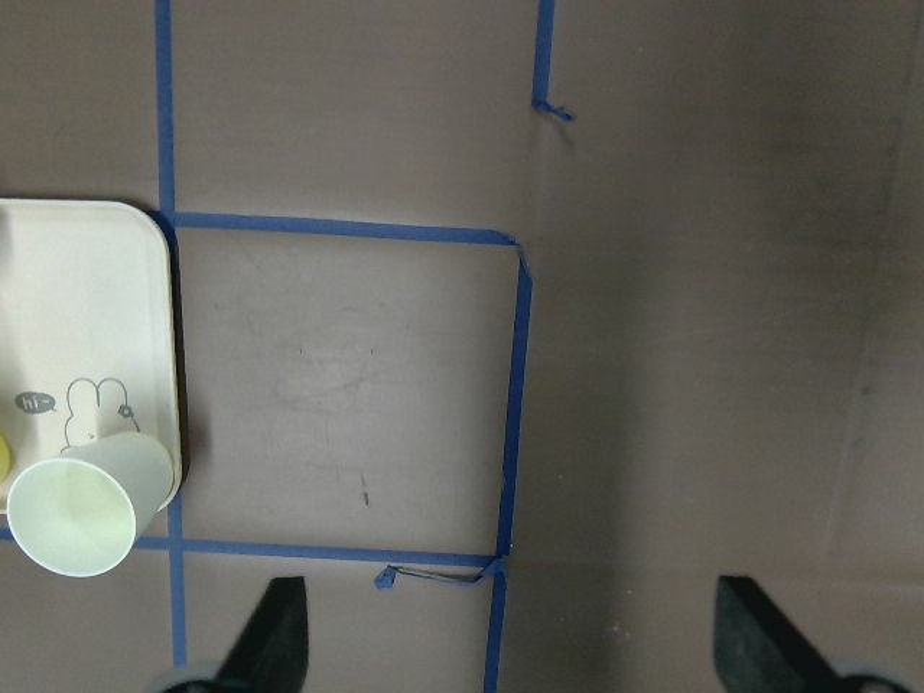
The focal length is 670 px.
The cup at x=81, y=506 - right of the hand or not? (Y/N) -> N
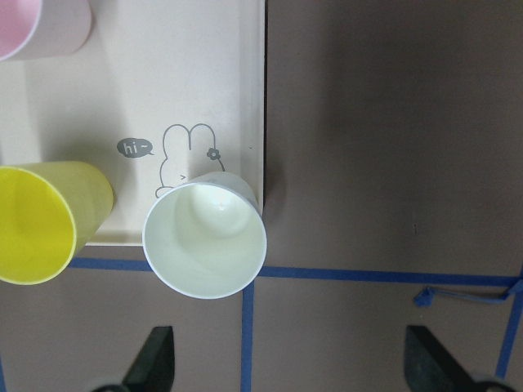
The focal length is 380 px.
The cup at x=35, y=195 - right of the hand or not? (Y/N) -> N
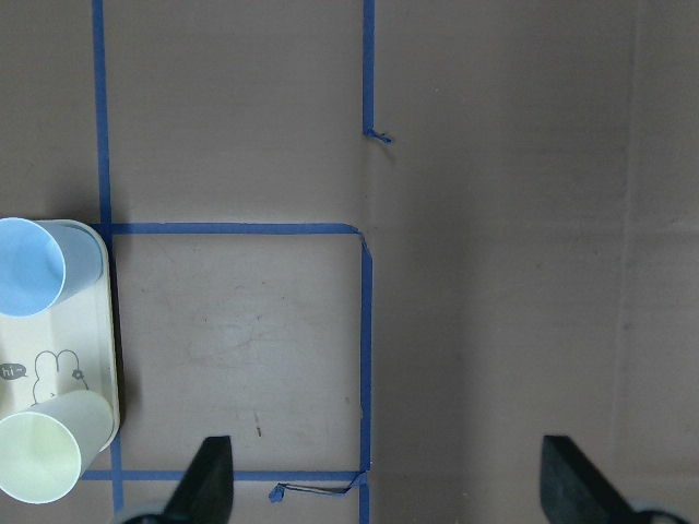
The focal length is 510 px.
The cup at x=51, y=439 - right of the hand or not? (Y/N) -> N
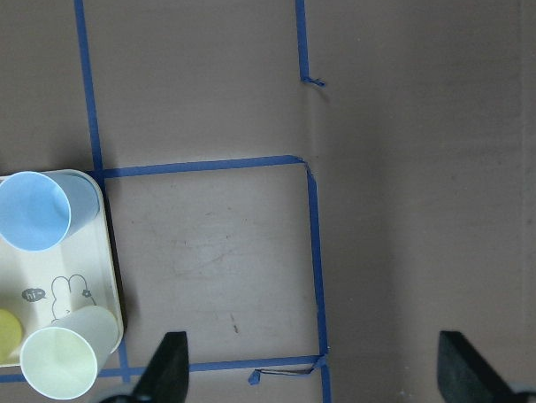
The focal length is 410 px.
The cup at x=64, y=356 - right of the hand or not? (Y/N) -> N
